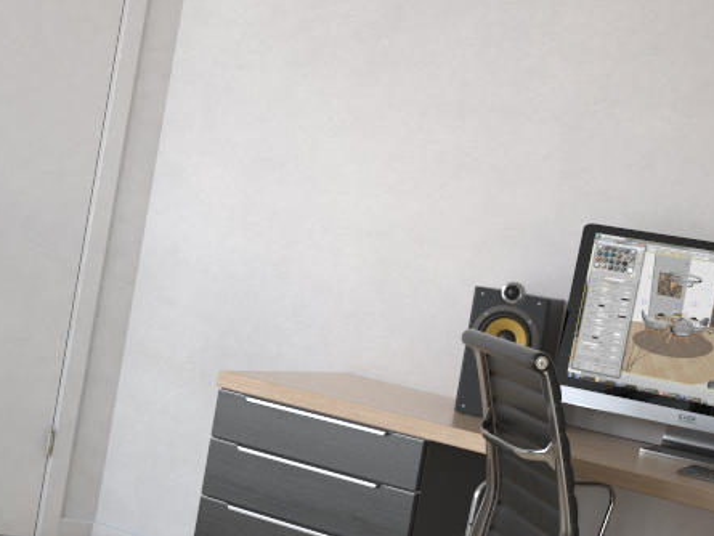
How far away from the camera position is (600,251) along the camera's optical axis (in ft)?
11.9

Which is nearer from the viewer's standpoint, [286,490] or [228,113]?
[286,490]

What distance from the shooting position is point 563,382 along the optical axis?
3.60 metres

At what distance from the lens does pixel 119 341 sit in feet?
15.1

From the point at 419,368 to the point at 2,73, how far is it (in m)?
1.64

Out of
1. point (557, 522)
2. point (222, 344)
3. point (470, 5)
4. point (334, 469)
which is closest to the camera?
point (557, 522)

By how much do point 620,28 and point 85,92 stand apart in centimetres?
174

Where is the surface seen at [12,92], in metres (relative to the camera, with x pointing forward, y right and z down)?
(4.49, -1.09, -0.55)

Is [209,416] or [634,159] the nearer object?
[634,159]

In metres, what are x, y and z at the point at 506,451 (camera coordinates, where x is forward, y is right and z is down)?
(2.87, 0.30, 0.37)

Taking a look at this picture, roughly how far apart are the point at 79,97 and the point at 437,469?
1.86m

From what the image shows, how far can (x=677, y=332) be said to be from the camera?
350 cm

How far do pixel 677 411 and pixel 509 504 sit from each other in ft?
2.04

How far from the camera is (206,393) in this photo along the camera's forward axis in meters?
4.44

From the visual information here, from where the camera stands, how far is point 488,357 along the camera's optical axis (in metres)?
3.09

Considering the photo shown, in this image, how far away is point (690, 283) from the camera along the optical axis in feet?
11.5

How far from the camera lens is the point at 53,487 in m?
4.59

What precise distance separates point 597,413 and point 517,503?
80 cm

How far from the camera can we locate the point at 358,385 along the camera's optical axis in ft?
12.7

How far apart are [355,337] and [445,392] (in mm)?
336

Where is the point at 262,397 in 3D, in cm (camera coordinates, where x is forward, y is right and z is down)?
(360, -24, 33)

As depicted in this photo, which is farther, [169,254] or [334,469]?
[169,254]

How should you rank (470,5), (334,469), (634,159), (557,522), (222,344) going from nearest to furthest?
1. (557,522)
2. (334,469)
3. (634,159)
4. (470,5)
5. (222,344)
